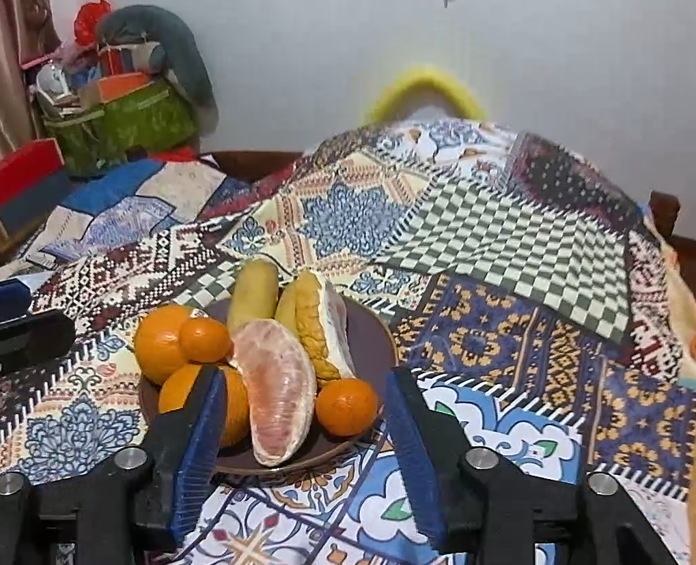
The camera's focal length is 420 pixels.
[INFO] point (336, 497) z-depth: 0.227 metres
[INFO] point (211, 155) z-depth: 1.030 metres
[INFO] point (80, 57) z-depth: 1.375 metres
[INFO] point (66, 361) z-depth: 0.297 metres
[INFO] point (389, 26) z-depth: 1.205 metres
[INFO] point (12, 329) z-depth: 0.111 metres
